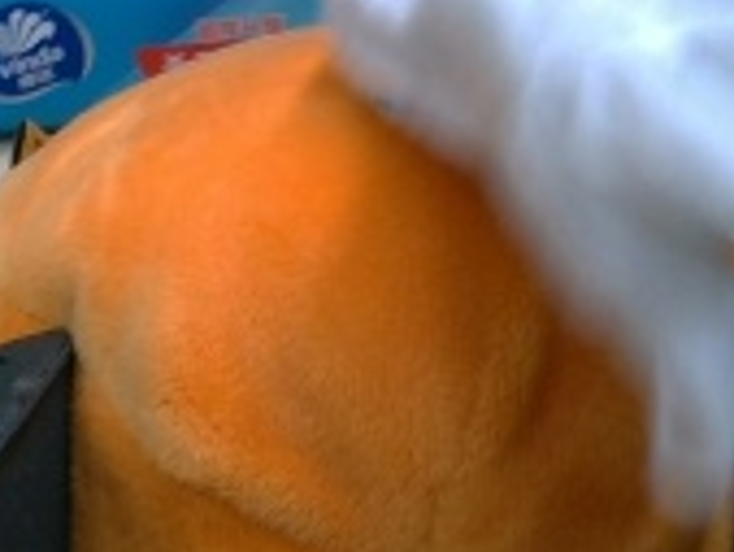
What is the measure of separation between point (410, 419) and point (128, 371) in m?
0.024

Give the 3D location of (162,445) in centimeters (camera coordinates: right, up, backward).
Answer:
(-1.7, -1.4, -7.5)

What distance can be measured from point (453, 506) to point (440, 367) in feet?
0.036

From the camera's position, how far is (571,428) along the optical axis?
0.075 m

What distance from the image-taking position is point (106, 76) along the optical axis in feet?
0.911

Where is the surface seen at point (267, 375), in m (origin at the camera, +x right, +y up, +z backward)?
(-0.008, -0.008, -0.075)

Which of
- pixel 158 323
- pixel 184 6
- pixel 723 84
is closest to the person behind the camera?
pixel 723 84

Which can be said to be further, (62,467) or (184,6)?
(184,6)

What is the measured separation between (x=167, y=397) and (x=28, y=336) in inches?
0.80

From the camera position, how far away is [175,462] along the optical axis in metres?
0.074

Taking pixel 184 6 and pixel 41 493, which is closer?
pixel 41 493

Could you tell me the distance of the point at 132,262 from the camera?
8.1 centimetres

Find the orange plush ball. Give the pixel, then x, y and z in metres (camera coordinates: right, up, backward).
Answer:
[349, 523], at (-0.001, -0.019, -0.073)

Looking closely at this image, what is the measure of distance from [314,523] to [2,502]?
2.4cm

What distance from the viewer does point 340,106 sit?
0.083 m

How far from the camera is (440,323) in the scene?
0.074 m

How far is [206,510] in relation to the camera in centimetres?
7.4

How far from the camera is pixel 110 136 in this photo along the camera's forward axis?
9.1cm
